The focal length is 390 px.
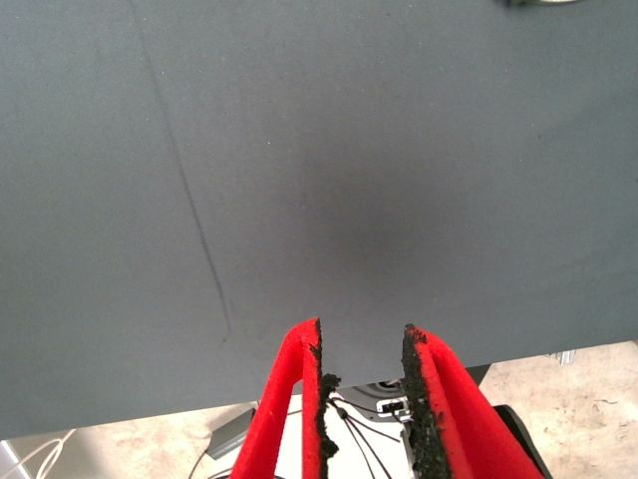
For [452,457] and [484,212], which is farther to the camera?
[484,212]

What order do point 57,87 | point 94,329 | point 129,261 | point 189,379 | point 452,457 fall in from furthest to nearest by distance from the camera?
1. point 189,379
2. point 94,329
3. point 129,261
4. point 57,87
5. point 452,457

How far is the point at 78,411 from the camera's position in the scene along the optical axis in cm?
32.7

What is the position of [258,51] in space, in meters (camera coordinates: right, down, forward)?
(-0.040, -0.115, 0.230)

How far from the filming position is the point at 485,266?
294mm

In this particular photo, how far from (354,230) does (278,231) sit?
0.053 metres

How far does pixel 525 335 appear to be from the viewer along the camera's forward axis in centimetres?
31.9

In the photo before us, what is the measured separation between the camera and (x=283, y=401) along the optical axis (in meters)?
0.077

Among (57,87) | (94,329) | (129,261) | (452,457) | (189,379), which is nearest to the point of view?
(452,457)

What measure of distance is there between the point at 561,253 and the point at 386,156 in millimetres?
157

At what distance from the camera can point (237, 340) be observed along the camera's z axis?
0.307 metres

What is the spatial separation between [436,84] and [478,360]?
224mm

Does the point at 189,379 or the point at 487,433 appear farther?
the point at 189,379

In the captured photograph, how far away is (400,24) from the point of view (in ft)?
0.750

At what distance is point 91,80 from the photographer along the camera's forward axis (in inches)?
9.06

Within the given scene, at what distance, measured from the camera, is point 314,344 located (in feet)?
0.278

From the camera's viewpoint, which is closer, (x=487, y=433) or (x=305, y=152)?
(x=487, y=433)

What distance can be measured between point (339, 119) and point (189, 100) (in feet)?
0.305

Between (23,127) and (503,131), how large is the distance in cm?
30.5

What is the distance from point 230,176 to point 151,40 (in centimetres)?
8.9

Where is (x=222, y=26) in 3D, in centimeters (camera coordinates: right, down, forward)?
(-6.0, -12.6, 22.4)

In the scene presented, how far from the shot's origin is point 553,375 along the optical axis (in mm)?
1349

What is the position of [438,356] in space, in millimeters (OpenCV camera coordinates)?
(24, 24, 82)
